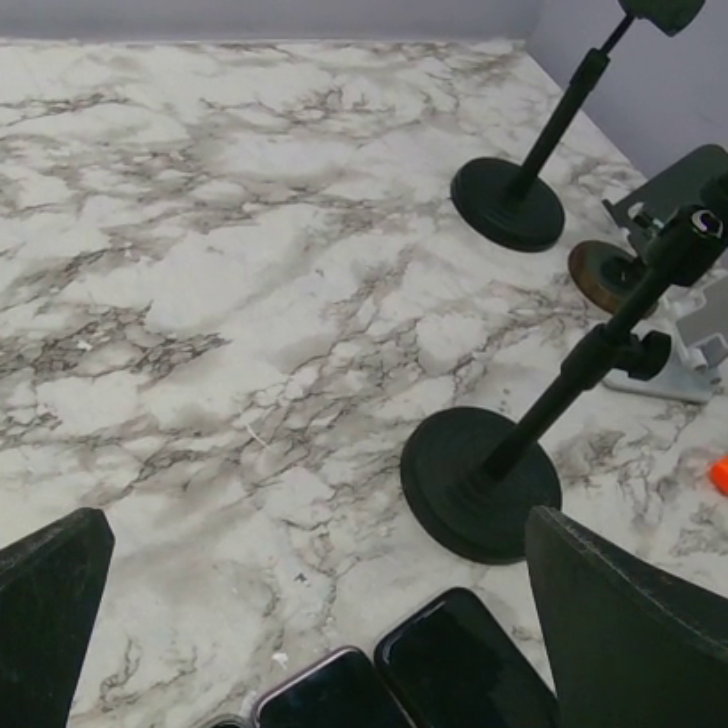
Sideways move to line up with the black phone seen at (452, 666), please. 64 mm to the right, more or less.
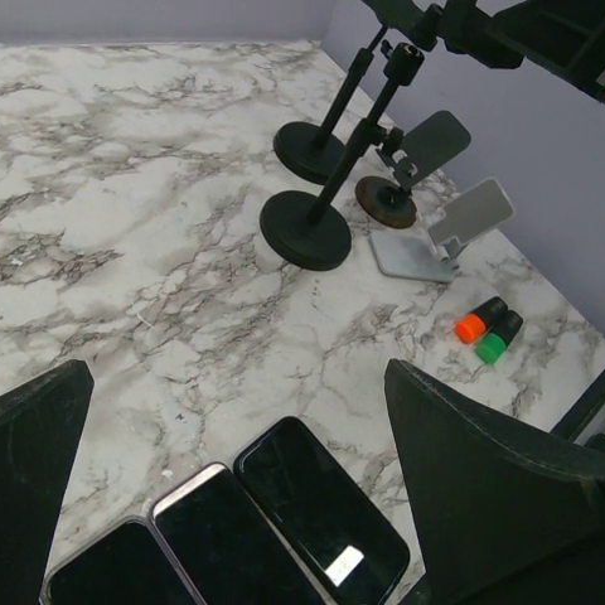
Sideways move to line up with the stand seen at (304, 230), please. 57 mm to the right, more or less.
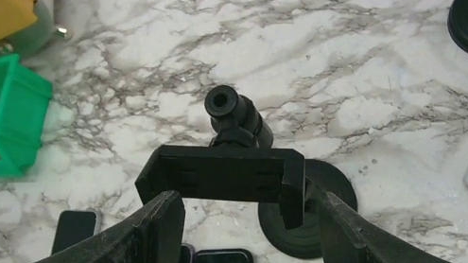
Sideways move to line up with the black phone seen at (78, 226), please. 250 mm to the left, more or less.
